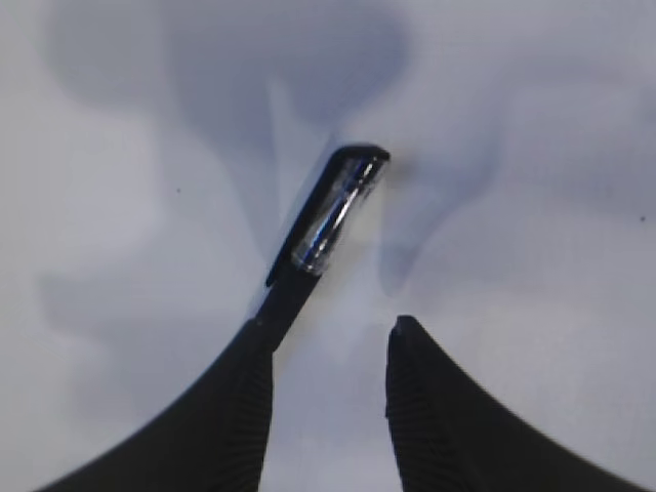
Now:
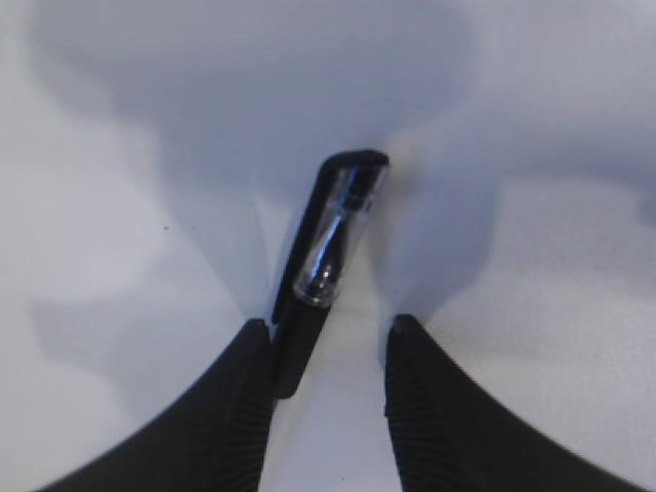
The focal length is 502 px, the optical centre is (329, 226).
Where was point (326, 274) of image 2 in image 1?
[322, 246]
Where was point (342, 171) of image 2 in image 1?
[349, 161]
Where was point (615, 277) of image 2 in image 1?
[554, 276]
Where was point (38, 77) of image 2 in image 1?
[91, 43]
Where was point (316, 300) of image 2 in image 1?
[310, 267]
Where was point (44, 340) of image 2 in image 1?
[47, 281]
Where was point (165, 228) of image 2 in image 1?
[183, 191]
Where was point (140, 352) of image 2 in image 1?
[139, 300]
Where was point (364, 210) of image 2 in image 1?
[364, 196]
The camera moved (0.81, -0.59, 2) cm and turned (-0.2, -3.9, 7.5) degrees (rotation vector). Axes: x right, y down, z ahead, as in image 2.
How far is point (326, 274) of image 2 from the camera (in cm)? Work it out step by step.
Same point in image 1: (322, 246)
Lens distortion: small
Without the rotation = (322, 246) rotated by (0.2, 3.9, -7.5) degrees = (359, 243)
Shift in x = 359 - 326 = 33 px
Pixels from centre = 359 - 329 = 30 px
Depth = (focal length · move right - pixels from centre · move ahead) / shift = (502 · 0.81 - 30 · 2) / 33 = (406.62 - 60) / 33 = 346.62 / 33 = 10.5 cm
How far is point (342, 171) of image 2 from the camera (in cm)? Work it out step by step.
Same point in image 1: (349, 161)
Lens distortion: small
Without the rotation = (349, 161) rotated by (0.2, 3.9, -7.5) degrees = (374, 155)
Shift in x = 374 - 342 = 32 px
Pixels from centre = 374 - 329 = 45 px
Depth = (focal length · move right - pixels from centre · move ahead) / shift = (502 · 0.81 - 45 · 2) / 32 = (406.62 - 90) / 32 = 316.62 / 32 = 9.9 cm
